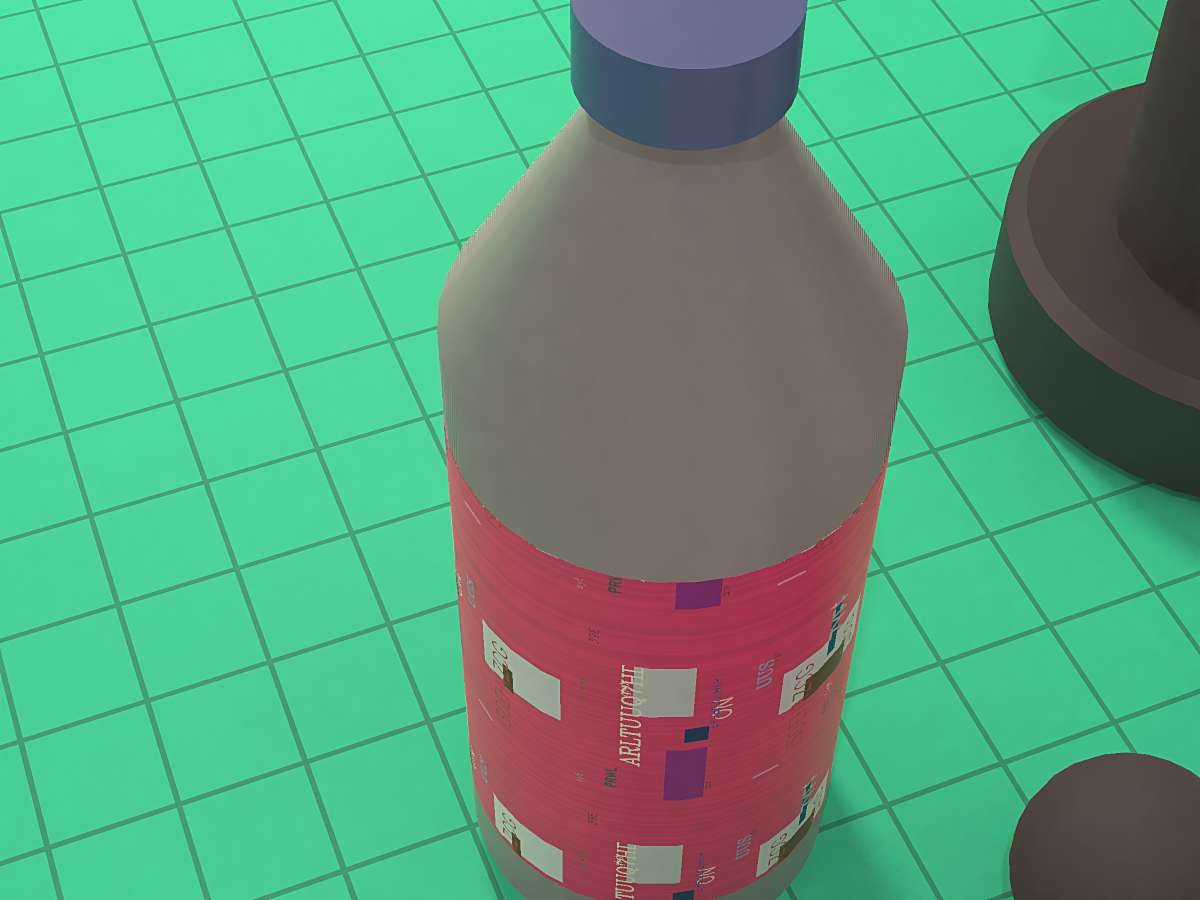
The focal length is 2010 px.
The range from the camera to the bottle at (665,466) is 0.273 meters.
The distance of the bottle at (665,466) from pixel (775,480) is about 0.016 meters.
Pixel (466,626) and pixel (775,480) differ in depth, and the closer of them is pixel (775,480).
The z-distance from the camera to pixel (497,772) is 0.358 meters.
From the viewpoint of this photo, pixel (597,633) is 0.303 meters away.
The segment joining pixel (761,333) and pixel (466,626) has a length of 0.093 meters.
